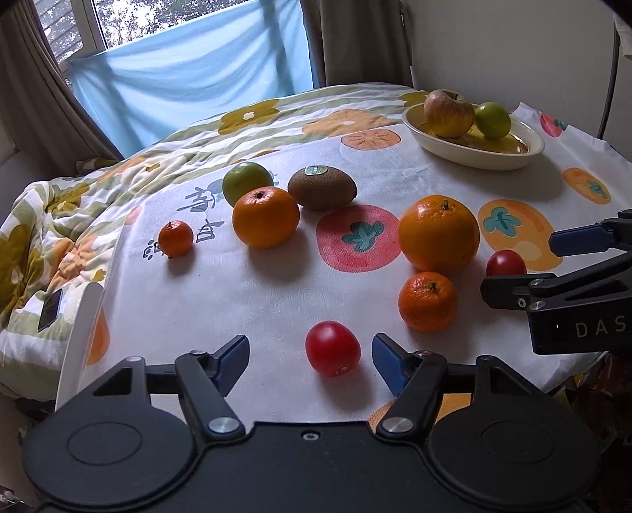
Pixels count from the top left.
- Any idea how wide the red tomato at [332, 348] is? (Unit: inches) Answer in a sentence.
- The red tomato at [332, 348] is roughly 1.2 inches across.
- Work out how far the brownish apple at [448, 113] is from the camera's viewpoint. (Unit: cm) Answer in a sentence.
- The brownish apple at [448, 113] sits 29.8 centimeters from the camera.
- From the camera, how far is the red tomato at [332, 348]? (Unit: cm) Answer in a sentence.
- Along the camera's viewing axis, the red tomato at [332, 348] is 16.0 centimeters out.
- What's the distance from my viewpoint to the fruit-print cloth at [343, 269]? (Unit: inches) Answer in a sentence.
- The fruit-print cloth at [343, 269] has a depth from the camera of 8.9 inches.
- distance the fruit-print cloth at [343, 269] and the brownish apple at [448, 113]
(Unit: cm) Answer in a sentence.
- As the crow flies, the fruit-print cloth at [343, 269] to the brownish apple at [448, 113] is 25.6 centimeters.
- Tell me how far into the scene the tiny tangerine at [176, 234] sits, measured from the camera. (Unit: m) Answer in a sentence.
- Looking through the camera, the tiny tangerine at [176, 234] is about 0.260 meters away.
